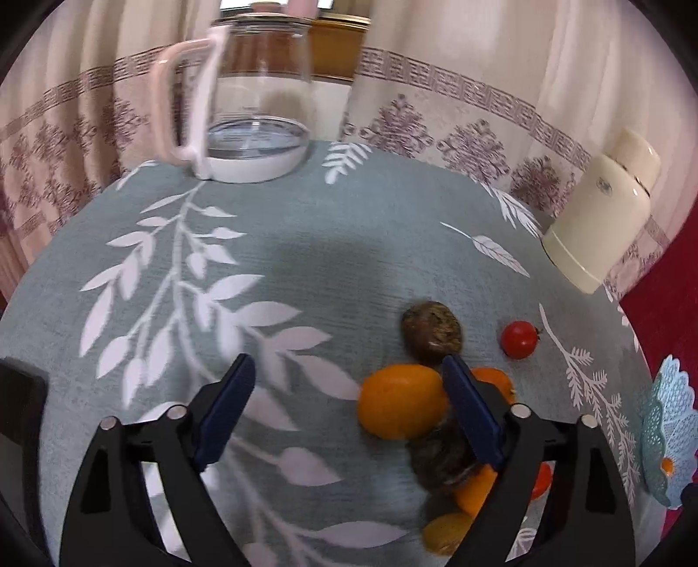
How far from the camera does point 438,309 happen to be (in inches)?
6.26

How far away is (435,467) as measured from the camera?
9.0cm

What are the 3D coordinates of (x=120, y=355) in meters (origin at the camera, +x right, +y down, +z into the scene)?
(-0.130, 0.040, 0.110)

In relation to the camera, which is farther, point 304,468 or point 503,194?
point 503,194

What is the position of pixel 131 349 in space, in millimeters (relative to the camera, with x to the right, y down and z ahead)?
(-124, 36, 115)

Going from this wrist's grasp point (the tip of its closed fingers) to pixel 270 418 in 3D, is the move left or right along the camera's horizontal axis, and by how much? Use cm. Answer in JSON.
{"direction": "left", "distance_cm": 3.7}

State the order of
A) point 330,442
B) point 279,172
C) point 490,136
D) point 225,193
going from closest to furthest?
point 330,442 < point 225,193 < point 279,172 < point 490,136

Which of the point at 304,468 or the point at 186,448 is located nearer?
the point at 186,448

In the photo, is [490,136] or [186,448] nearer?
[186,448]

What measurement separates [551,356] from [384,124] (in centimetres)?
40.4

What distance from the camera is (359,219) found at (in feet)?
0.793

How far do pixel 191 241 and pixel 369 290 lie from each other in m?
0.140

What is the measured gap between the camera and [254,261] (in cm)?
18.2

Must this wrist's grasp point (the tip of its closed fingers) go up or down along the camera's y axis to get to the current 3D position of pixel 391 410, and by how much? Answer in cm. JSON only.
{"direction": "down", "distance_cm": 2.1}

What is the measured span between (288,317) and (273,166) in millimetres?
184

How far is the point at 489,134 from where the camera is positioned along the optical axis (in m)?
0.377

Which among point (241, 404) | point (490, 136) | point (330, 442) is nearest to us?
point (241, 404)

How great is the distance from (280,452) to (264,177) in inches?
10.11

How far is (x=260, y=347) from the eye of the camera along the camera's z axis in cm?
14.1

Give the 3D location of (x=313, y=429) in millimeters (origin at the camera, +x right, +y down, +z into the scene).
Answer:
(-16, 70, 118)

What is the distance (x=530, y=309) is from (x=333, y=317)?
186mm

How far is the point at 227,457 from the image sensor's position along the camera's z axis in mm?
97

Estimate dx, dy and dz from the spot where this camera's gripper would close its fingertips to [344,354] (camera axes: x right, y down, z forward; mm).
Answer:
(-1, 4, 20)

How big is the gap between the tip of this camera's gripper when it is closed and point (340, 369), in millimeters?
17

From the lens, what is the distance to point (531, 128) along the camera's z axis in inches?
13.22

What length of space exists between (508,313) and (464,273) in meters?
0.053

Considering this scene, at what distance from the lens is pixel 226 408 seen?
0.079m
